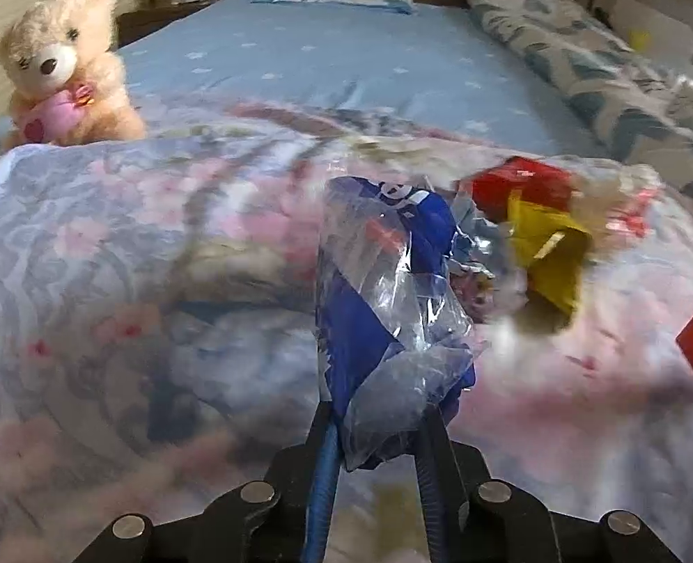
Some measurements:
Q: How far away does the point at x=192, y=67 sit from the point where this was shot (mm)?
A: 753 mm
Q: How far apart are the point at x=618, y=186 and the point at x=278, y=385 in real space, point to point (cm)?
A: 22.8 cm
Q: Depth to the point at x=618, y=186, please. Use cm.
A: 22.4 cm
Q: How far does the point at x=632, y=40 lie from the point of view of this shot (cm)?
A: 138.3 cm
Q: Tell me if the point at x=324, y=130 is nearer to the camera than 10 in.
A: No
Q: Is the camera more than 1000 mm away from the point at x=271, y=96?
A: No
